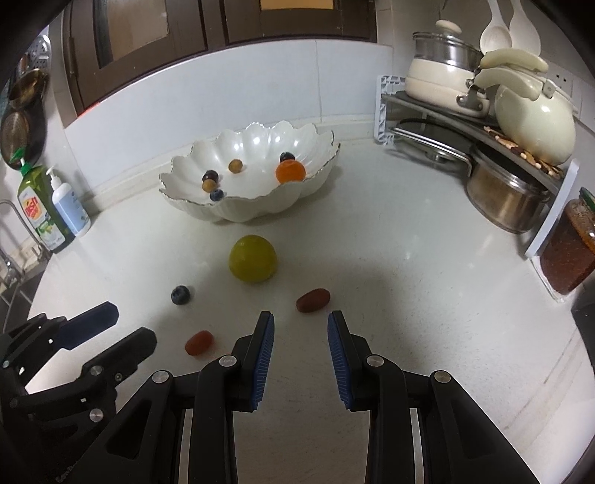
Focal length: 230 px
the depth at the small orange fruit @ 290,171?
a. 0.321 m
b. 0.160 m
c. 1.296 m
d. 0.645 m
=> a
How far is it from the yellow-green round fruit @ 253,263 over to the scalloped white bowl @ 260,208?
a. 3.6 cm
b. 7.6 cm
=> b
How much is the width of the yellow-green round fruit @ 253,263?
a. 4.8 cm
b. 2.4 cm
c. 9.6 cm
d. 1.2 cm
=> a
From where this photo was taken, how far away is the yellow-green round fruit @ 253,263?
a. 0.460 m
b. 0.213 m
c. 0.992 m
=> b
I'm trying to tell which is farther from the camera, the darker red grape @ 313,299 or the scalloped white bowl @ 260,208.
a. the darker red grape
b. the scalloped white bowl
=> b
